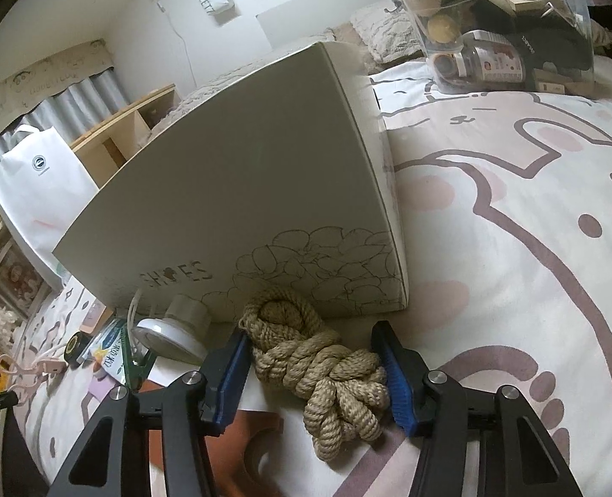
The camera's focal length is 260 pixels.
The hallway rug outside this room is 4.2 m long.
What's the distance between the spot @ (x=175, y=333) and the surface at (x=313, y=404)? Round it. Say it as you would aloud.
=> eight centimetres
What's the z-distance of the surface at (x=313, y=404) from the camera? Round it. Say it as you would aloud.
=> eight centimetres
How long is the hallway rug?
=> 4.2 m
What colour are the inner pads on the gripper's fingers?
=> The inner pads are blue.
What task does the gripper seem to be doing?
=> It seems to be picking up or putting down the knotted rope beside the box.
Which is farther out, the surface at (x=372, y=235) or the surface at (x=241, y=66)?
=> the surface at (x=241, y=66)
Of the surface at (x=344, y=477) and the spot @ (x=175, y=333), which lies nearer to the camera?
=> the surface at (x=344, y=477)
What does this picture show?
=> A two-fingered gripper is over a bed with a cartoon-patterned cover, where a knotted rope, a white box and various small items are lying.
